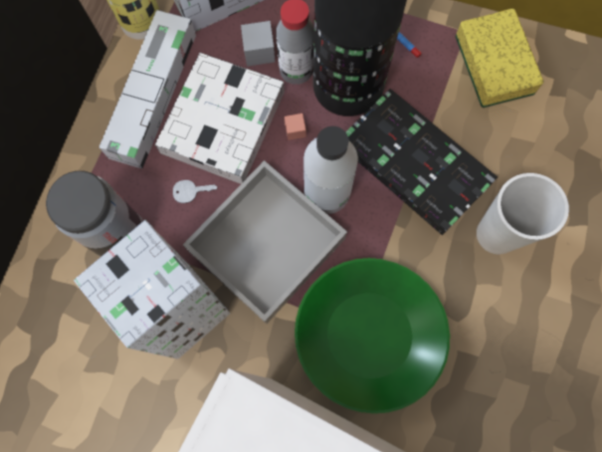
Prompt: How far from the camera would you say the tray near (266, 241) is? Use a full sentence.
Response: In camera coordinates, the tray near (266, 241) has a depth of 70.8 centimetres.

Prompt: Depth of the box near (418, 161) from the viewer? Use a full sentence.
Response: Along the camera's viewing axis, the box near (418, 161) is 71.2 centimetres out.

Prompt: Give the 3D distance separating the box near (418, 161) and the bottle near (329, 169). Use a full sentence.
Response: The bottle near (329, 169) lies at a distance from the box near (418, 161) of about 15.6 centimetres.

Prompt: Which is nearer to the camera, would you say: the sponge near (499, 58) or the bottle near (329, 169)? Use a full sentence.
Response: Of the sponge near (499, 58) and the bottle near (329, 169), nearest the camera position is the bottle.

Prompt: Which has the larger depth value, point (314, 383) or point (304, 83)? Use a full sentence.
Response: Given point (314, 383) and point (304, 83), the farther one from the lens is point (304, 83).

